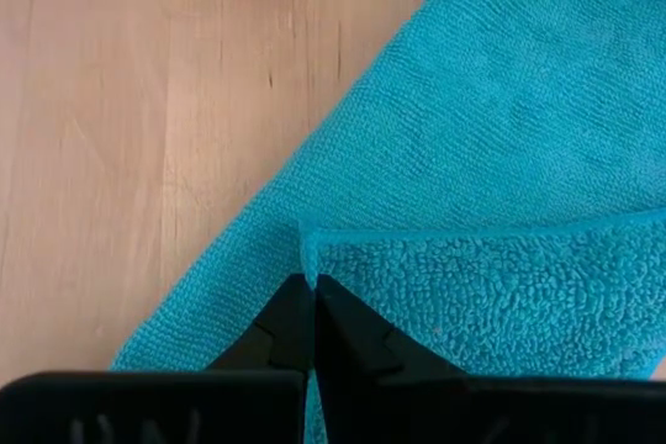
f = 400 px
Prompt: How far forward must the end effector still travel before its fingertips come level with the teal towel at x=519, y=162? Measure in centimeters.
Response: Approx. 2.8 centimeters.

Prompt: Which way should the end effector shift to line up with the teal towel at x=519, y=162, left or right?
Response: It's right for the teal towel at x=519, y=162.

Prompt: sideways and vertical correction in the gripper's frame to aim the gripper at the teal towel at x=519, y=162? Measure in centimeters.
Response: You'd move 6.7 centimeters to the right and 3.2 centimeters up.

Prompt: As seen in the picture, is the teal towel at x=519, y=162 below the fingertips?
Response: No.

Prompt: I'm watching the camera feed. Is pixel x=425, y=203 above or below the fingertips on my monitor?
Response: Pixel x=425, y=203 appears above the fingertips in the picture.

